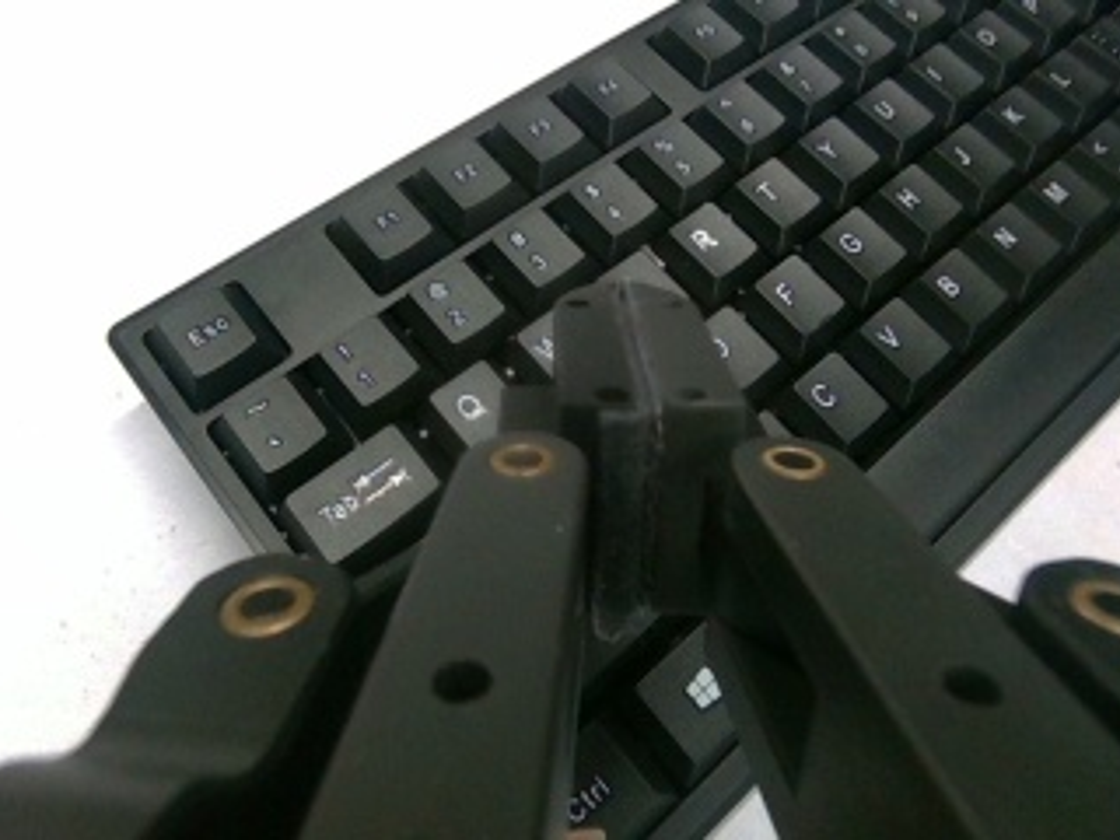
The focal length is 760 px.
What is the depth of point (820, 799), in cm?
6.3
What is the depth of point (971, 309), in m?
0.145
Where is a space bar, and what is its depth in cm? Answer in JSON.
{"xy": [946, 460], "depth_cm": 13.4}
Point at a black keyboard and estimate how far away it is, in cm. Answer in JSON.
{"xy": [953, 190], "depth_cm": 16.0}
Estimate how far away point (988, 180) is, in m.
0.158
